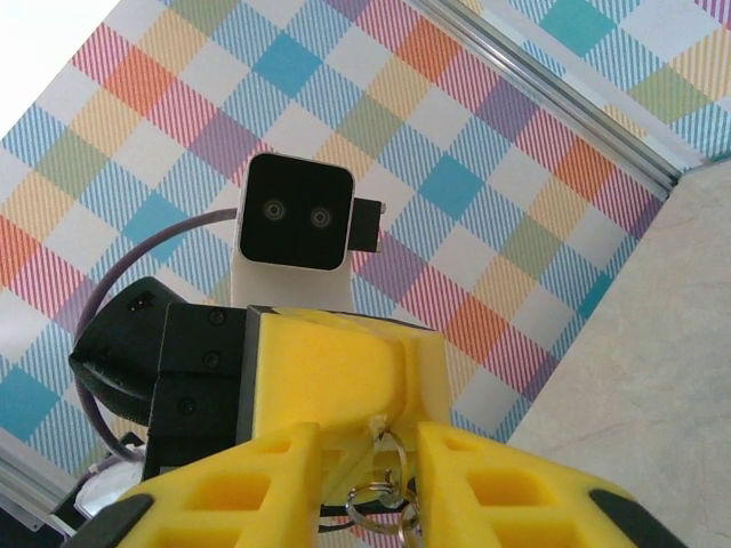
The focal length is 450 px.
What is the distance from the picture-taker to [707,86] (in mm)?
615

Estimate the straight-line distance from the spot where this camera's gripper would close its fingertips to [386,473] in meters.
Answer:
0.02

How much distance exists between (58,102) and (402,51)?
0.58m

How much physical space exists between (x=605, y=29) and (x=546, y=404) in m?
0.55

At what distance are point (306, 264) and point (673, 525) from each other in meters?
0.42

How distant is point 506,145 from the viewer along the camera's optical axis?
2.591ft

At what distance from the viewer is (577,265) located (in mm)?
789

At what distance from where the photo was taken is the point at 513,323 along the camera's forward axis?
771 mm

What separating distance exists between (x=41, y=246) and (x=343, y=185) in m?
0.73

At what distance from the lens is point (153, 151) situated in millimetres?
734

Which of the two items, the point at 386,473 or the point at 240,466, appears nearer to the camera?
the point at 240,466

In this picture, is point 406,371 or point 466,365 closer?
point 406,371

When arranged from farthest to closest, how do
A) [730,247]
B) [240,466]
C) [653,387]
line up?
[730,247] → [653,387] → [240,466]

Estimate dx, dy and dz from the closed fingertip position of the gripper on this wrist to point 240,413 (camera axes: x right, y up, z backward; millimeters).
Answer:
(-37, -6, -39)

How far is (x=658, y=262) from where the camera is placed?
640 millimetres

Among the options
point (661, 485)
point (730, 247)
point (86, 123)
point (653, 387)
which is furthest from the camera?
point (86, 123)

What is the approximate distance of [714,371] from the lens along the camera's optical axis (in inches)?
17.46

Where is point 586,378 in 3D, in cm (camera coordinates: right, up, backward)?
(31.1, -14.2, -61.3)

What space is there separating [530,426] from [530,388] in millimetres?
125

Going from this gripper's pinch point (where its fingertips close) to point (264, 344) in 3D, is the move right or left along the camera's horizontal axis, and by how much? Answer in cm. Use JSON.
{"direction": "left", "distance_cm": 2.4}

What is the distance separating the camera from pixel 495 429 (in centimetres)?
75.8

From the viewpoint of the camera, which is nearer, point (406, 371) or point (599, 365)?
point (406, 371)

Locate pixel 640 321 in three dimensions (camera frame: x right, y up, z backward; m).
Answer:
(0.372, -0.061, -0.591)

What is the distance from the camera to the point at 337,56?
30.36 inches

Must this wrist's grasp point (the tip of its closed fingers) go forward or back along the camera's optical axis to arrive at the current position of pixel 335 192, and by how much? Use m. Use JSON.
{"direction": "forward", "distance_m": 0.081}

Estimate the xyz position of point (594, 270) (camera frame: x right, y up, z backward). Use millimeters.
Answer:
(416, 10, -792)

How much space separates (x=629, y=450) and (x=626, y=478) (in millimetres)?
33
